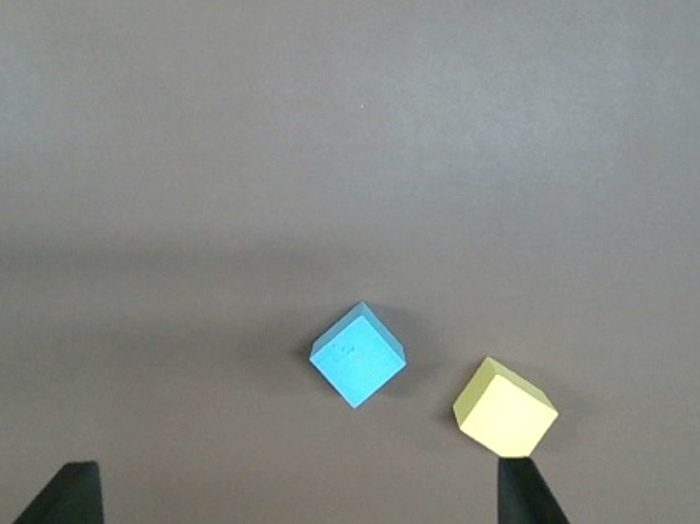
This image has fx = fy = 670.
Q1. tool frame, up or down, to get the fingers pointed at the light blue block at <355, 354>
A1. down

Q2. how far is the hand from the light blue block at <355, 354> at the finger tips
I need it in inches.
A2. 16.5 inches

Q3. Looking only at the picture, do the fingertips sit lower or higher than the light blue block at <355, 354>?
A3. lower

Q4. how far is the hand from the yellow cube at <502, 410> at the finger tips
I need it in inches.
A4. 17.7 inches

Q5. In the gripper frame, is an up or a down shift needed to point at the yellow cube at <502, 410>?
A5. down

